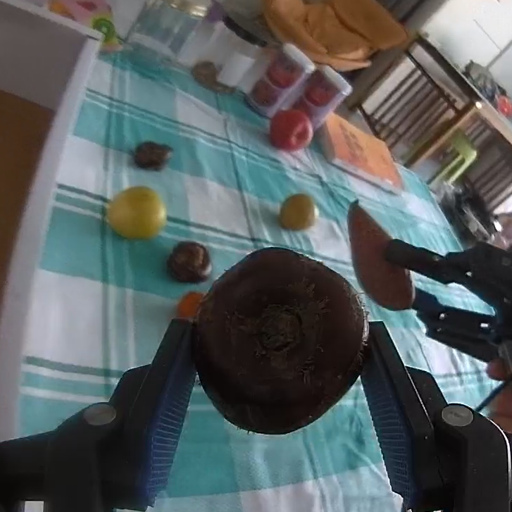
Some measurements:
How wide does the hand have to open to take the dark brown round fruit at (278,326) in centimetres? Approximately 4.7 cm.
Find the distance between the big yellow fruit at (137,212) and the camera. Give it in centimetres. Approximately 37.4 cm.
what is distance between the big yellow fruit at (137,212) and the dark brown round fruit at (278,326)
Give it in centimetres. It's about 29.6 cm.
